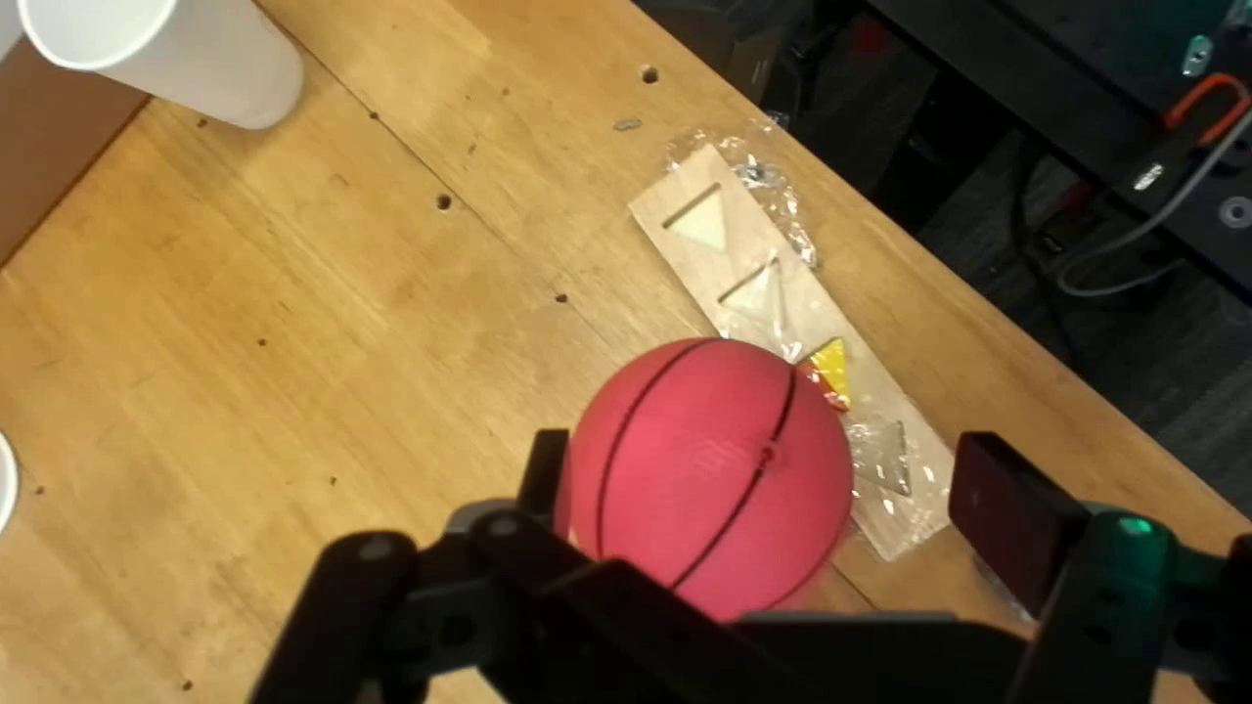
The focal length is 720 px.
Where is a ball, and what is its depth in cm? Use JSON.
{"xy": [713, 468], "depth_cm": 24.7}
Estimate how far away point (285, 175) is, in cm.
42.3
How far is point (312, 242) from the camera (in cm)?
41.5
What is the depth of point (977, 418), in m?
0.341
